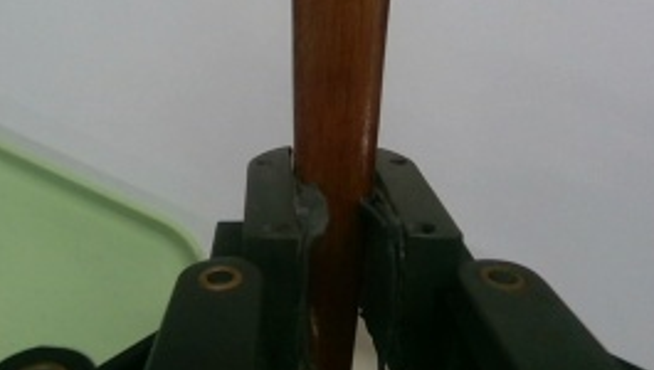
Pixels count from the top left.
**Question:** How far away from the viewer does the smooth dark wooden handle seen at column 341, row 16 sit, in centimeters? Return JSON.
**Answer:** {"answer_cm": 7.3}

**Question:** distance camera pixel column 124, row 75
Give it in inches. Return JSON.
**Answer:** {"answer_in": 9.8}

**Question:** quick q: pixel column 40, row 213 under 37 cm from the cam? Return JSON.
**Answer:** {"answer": true}

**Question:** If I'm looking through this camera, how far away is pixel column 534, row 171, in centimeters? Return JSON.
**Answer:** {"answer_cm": 25.2}

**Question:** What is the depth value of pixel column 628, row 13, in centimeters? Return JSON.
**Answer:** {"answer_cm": 29.0}

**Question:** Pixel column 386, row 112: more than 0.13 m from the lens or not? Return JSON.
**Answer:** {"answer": true}

